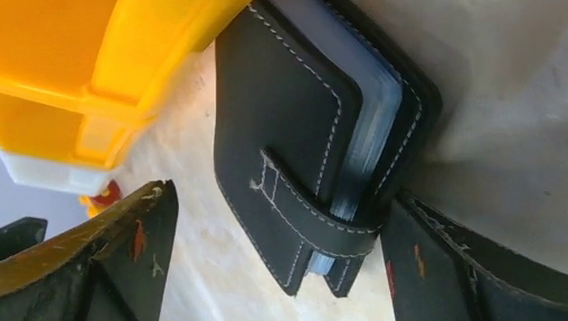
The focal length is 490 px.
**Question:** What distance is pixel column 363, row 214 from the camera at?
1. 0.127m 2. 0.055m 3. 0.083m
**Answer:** 1.

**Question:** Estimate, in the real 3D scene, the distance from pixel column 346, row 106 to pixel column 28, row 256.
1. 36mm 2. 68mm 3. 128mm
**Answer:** 2.

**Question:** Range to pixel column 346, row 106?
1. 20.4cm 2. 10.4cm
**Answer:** 2.

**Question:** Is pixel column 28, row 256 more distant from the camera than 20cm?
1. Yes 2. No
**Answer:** 2.

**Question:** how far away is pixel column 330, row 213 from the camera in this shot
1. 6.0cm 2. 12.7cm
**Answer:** 2.

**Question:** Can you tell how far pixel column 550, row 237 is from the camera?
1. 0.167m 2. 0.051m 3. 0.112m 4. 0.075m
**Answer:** 3.

